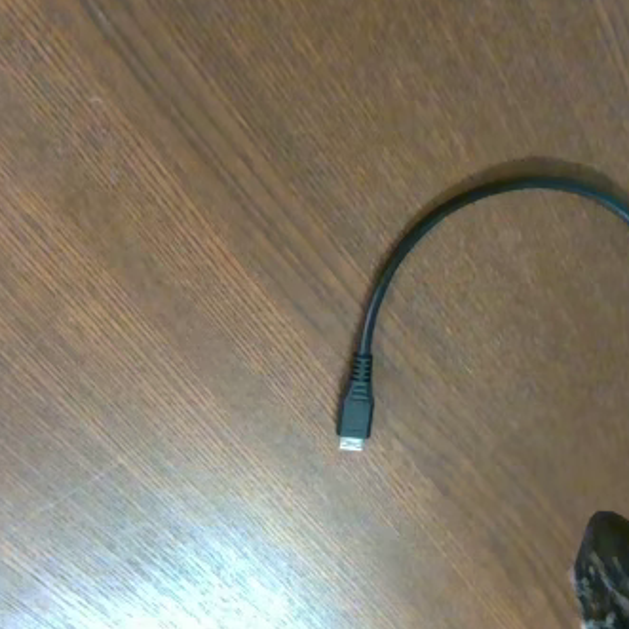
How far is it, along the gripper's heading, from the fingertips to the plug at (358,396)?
16.4 centimetres.
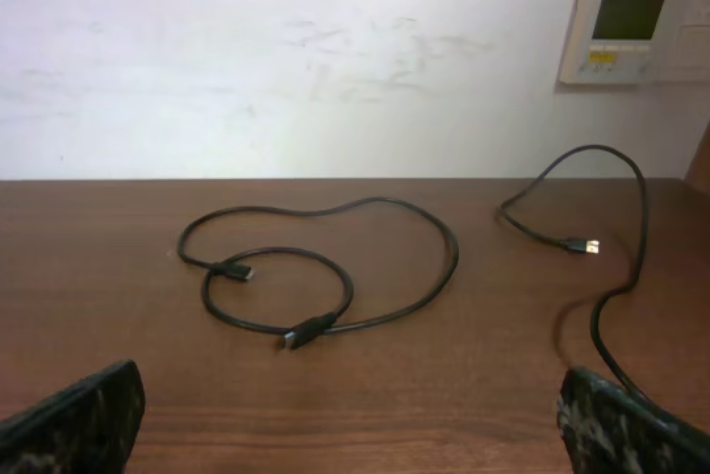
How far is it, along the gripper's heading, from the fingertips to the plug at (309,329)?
20.5 centimetres.
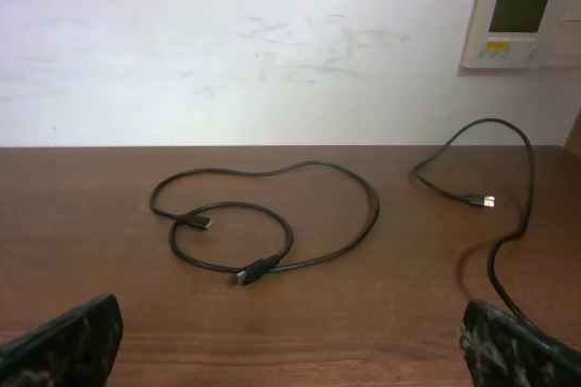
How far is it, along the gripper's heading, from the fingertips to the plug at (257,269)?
20.5 centimetres.
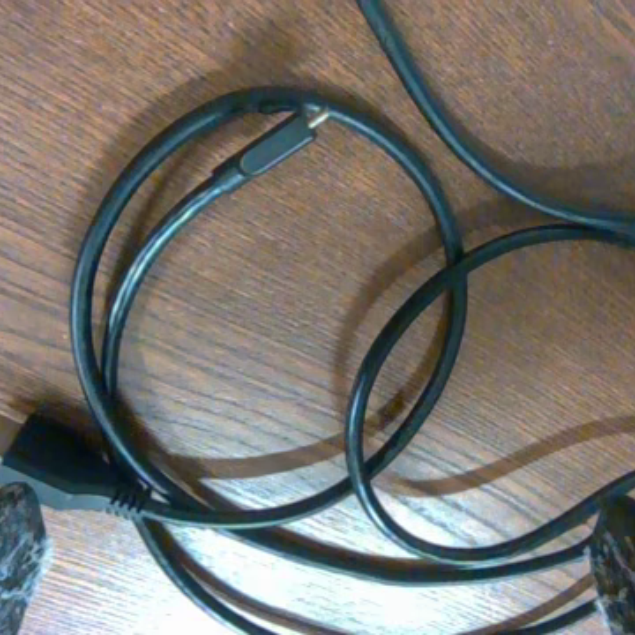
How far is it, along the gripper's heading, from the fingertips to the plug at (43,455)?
5.5 centimetres.
